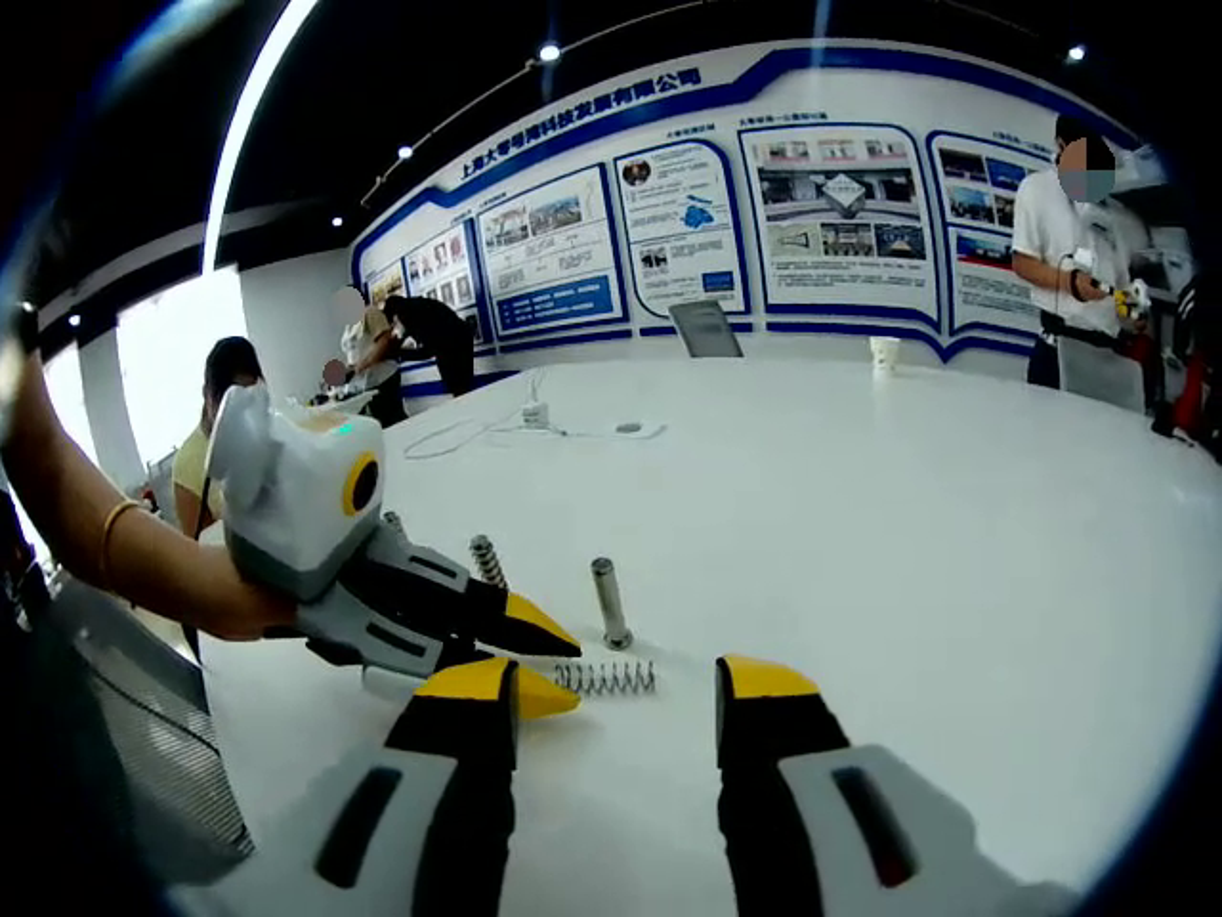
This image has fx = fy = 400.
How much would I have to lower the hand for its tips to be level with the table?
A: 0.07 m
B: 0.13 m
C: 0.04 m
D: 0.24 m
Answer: A
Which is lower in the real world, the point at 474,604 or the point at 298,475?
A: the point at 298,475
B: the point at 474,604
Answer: B
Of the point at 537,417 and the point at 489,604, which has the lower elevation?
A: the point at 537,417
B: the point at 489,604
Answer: A
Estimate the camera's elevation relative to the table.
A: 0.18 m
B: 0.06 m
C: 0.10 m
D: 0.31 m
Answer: A
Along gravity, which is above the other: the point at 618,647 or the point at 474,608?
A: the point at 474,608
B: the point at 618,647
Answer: A
